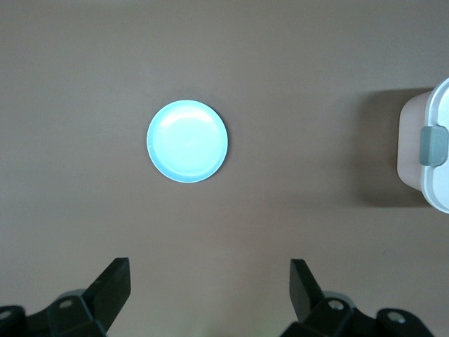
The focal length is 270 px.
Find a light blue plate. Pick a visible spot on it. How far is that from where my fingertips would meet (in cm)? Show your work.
Where the fingertips would meet: at (209, 274), depth ≈ 16.4 cm
Light blue plate: at (187, 135), depth ≈ 62.0 cm
Forward = object depth - fingertip depth = 62.0 - 16.4 = 45.6 cm
Right of the fingertips ≈ -7.9 cm
Down from the fingertips ≈ -14.5 cm
Straight-line distance = sqrt(forward^2 + right^2 + down^2) = sqrt(45.6^2 + (-7.9)^2 + (-14.5)^2) = 48.5 cm
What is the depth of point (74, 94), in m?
0.634
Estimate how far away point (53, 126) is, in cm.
65.0
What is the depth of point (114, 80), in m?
0.622
